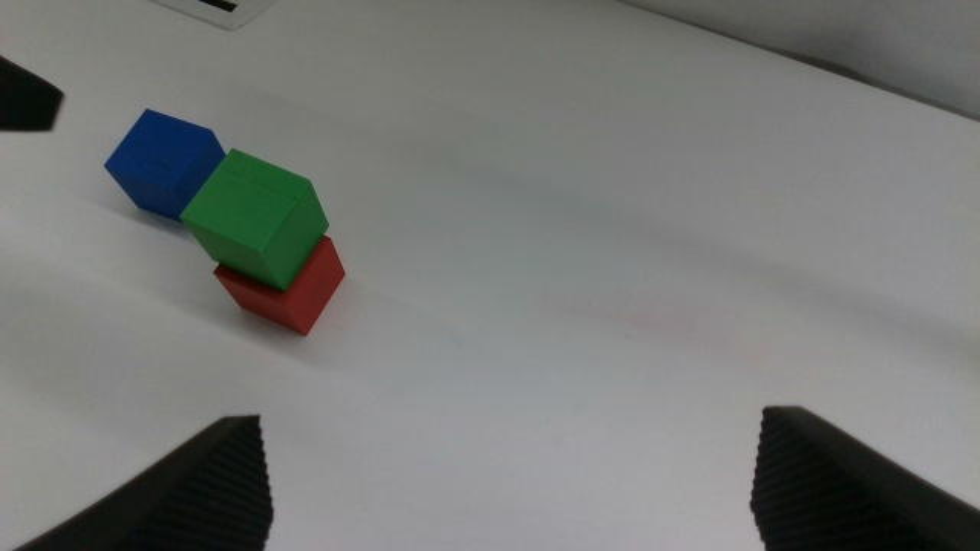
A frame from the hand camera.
With fingers that open to 20 centimetres, is the green cube near (253, 216) narrow enough for the gripper to close around it? Write 1 for yes and 0 for no. 1
If the robot picked up the small matte solid-red cube near (291, 306), which way would it have to carry it in the image to reach the green cube near (253, 216), down or up? up
Relative to the photo, should the blue cube near (164, 159) be pushed down or up so it arrives at the small matte solid-red cube near (291, 306)? down
Without touching the camera, which way should the green cube near (253, 216) be moved sideways so that it's centred horizontally in the frame? right
